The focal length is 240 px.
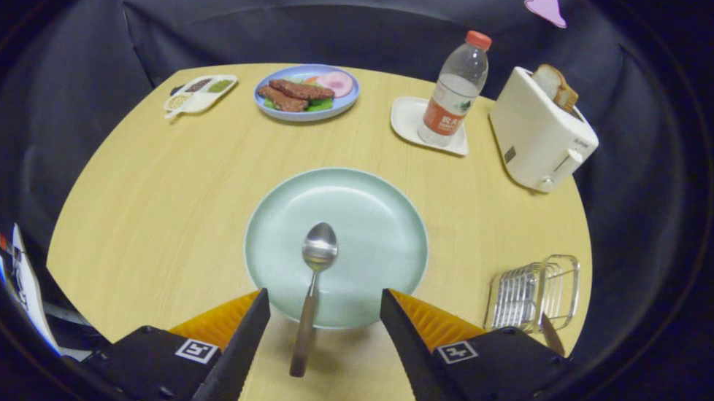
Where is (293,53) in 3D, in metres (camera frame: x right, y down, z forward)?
(-0.173, -0.496, 0.540)

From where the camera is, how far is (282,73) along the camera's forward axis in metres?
0.416

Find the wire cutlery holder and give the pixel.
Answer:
(534,294)

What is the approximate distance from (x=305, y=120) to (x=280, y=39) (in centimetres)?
42.7

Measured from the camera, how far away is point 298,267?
0.233m

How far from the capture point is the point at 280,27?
1.486 feet

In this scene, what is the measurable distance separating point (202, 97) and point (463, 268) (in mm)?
581

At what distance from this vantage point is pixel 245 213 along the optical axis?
0.265 meters

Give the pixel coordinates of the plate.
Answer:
[382,219]

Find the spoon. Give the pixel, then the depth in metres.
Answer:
(312,283), 0.214 metres

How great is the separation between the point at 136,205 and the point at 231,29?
2.092 ft

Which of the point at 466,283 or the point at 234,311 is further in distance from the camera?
the point at 466,283

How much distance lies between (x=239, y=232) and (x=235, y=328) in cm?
18.7

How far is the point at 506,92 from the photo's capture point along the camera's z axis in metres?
0.335

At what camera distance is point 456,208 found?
30.3 centimetres

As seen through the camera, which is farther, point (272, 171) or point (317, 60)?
point (317, 60)

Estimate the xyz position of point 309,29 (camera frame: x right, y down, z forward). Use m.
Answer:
(-0.111, -0.539, 0.466)

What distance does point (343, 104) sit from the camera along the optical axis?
1.181ft

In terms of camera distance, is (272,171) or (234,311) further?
(272,171)

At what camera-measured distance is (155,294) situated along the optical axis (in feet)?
0.607
